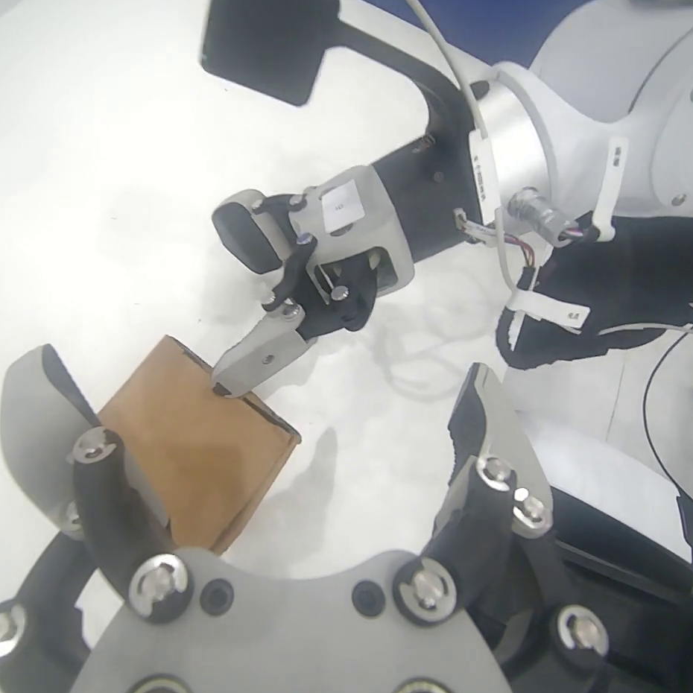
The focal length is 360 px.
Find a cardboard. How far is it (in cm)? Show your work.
Position in the image: (211, 456)
Endpoints: (121, 389), (257, 505)
Span in pixels = √((257 − 121)² + (505 − 389)²) = 179 px
True span ≈ 8.5 cm
Depth = focal length × true span ÷ span in pixels = 360 × 8.5 ÷ 179 = 17.1 cm
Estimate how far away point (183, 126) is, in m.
0.316
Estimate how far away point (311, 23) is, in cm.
9.1
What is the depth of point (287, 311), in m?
0.166
